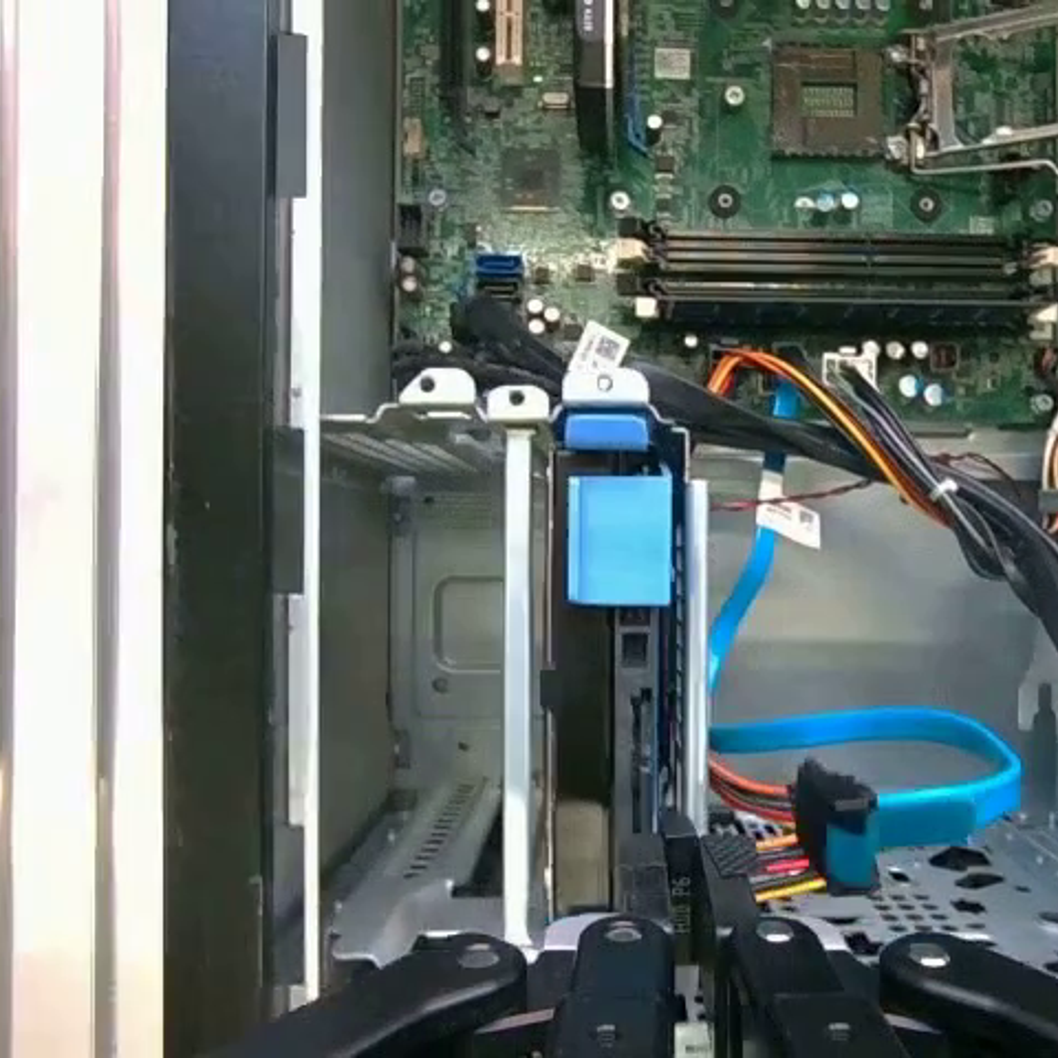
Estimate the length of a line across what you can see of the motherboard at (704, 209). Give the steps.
Physical span ≈ 24.1 cm
Endpoints: (398, 206), (1057, 214)
Apparent span = sqrt((1057 - 398)^2 + (214 - 206)^2) = 659 px
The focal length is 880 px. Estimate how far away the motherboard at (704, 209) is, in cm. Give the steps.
Distance from the camera = focal length * physical span / apparent span = 880 * 24.1 / 659 = 32.2 cm
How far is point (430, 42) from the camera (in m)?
0.32
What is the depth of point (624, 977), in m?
0.10
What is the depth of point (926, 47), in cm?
31.8
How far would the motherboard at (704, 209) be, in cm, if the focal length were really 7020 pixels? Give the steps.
Distance from the camera = focal length * physical span / apparent span = 7020 * 24.1 / 659 = 256.7 cm
